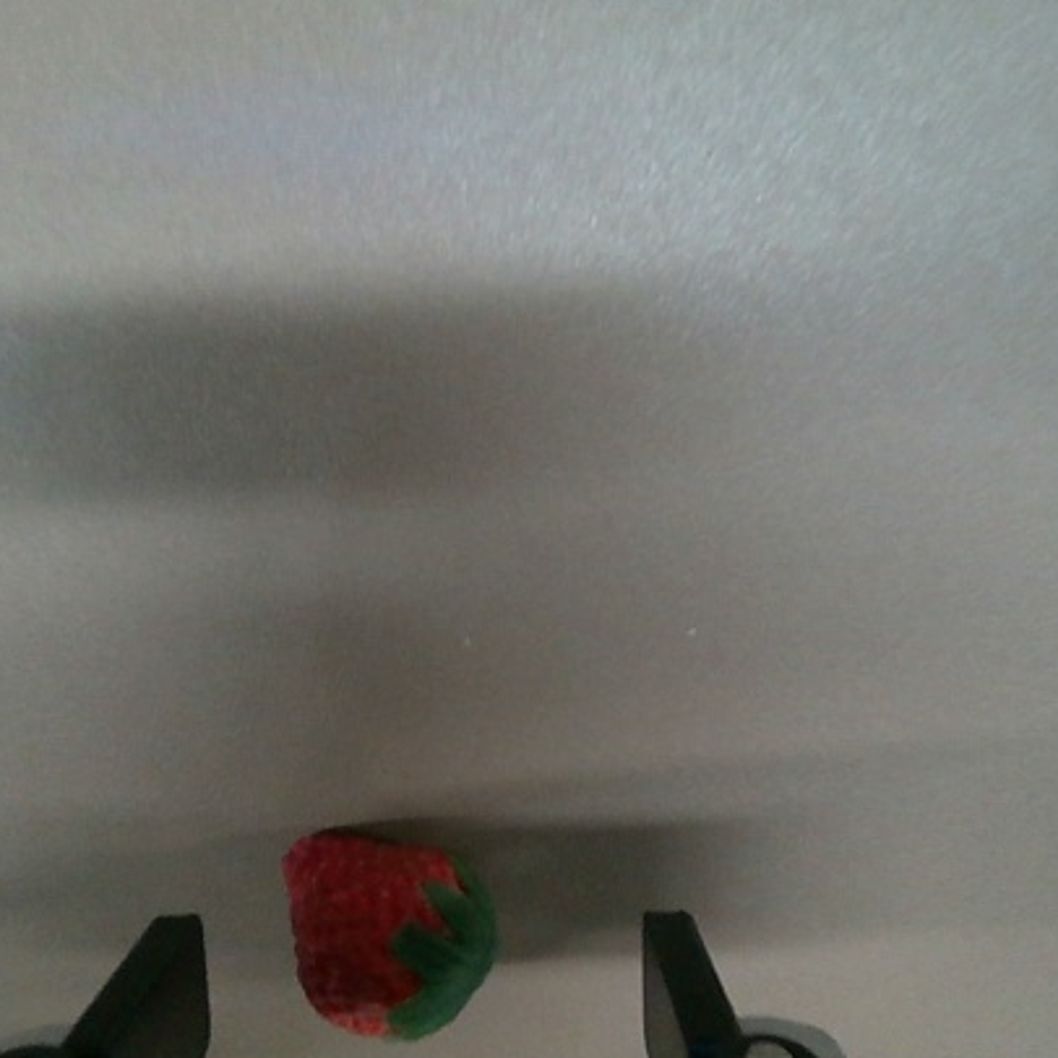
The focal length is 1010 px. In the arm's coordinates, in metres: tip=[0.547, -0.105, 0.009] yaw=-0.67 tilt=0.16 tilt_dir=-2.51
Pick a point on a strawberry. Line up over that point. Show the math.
Strawberry: at (394, 923)
Going straight down, the gripper lands at: (424, 957)
Error right in the picture ≈ -0.004 m
Error up in the picture ≈ 0.005 m
Picture right, in the arm's axes = (cos(yaw), sin(yaw)) = (cos(-0.67), sin(-0.67)) = (0.784, -0.621)
Picture up, in the arm's axes = (-sin(yaw), cos(yaw)) = (0.621, 0.784)
Move = error right × picture right + error up × picture up = -0.004 × (0.784, -0.621) + 0.005 × (0.621, 0.784) = (0.000, 0.006) m
Target = tip + move = (0.547, -0.105) + (0.000, 0.006) = (0.547, -0.099) m
Length of the move = √(0.000² + 0.006²) = 0.006 m
Lined up already (within 0.02 m)? 0.006 < 0.02, so yes
